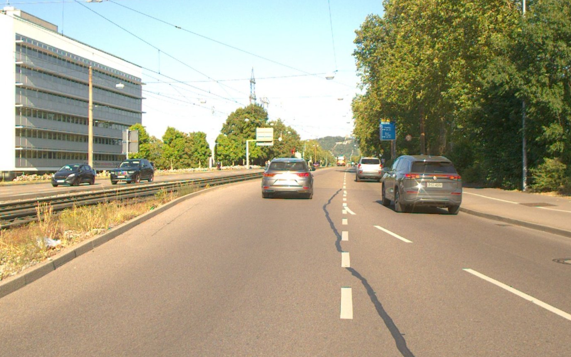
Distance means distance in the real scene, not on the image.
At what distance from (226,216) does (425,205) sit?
5804 millimetres

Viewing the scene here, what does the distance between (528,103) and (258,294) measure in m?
24.4

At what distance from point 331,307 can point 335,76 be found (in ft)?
152

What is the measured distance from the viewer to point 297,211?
18812 millimetres

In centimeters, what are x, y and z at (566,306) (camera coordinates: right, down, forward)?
(296, 129, 715)

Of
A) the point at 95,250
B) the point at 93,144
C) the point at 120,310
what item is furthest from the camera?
the point at 93,144

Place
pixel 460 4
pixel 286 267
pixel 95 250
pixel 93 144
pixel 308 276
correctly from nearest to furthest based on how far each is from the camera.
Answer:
pixel 308 276 → pixel 286 267 → pixel 95 250 → pixel 460 4 → pixel 93 144

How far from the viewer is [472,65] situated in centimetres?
3365

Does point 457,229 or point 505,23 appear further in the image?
point 505,23

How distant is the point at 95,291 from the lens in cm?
759

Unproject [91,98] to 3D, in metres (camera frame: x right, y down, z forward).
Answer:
(-21.18, -8.38, 73.18)

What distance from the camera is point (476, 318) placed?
6.50m

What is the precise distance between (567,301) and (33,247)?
7449mm

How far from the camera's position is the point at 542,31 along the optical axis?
1005 inches

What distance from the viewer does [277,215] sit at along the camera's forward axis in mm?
17784

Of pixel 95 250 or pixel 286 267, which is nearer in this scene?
pixel 286 267

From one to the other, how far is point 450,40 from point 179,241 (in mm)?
24819

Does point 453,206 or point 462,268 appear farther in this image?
point 453,206

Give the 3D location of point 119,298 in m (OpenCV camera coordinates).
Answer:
(-1.78, 1.22, 7.25)

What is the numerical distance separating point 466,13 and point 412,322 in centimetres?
2640

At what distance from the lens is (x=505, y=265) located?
987 centimetres

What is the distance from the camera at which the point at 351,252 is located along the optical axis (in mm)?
10899

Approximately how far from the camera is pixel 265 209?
19266 mm
